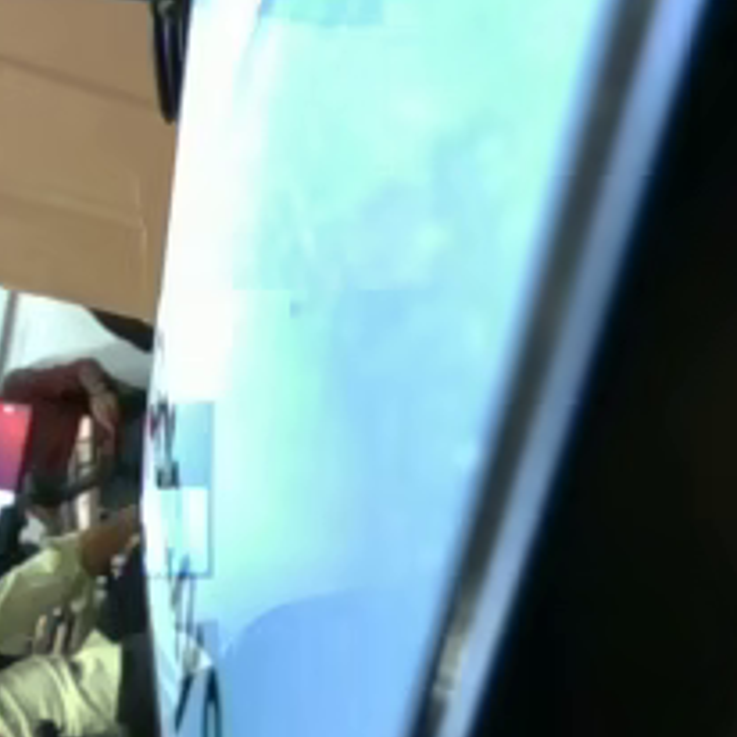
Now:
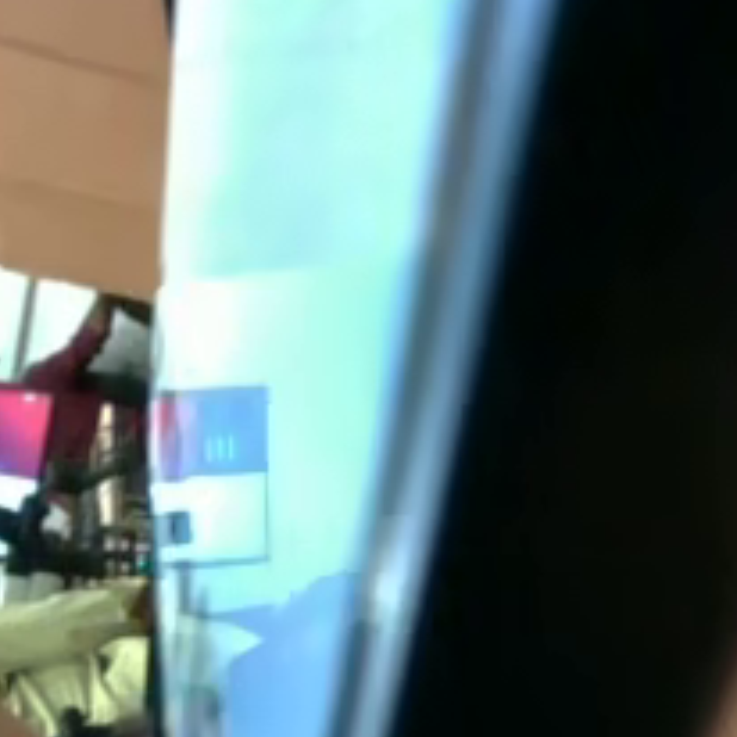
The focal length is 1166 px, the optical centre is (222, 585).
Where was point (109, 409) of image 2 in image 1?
[88, 422]
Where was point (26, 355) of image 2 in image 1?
[5, 367]
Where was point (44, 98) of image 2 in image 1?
[30, 114]
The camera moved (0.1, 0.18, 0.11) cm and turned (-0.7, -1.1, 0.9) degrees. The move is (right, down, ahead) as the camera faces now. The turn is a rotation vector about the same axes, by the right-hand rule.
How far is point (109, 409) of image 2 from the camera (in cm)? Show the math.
Same point in image 1: (88, 422)
Lens distortion: small
Without the rotation = (88, 422) rotated by (0.7, 1.1, -0.9) degrees = (108, 410)
Disparity in x = 108 - 109 = -1 px, too small to triangulate
Depth by eye ≈ 349.8 cm
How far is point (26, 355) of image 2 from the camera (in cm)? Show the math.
Same point in image 1: (5, 367)
Lens distortion: small
Without the rotation = (5, 367) rotated by (0.7, 1.1, -0.9) degrees = (24, 356)
Disparity in x = 24 - 26 = -2 px, too small to triangulate
Depth by eye ≈ 382.1 cm
